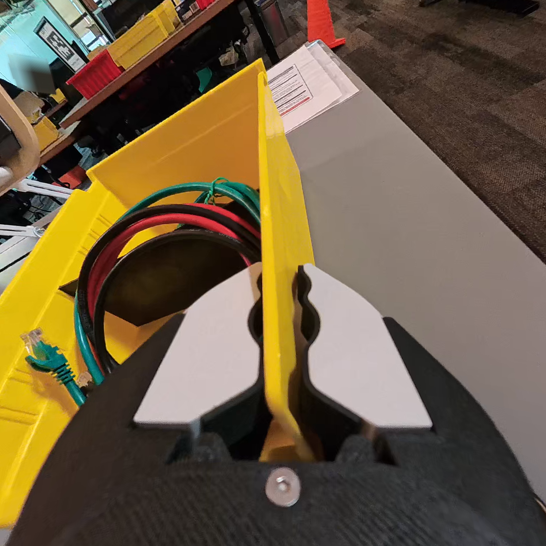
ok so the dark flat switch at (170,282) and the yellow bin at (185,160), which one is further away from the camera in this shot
yellow bin

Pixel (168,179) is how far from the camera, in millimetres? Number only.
326

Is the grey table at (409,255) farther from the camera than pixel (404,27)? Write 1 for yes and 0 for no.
0

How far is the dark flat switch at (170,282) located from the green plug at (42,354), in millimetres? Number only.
89

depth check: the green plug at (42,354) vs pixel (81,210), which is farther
pixel (81,210)

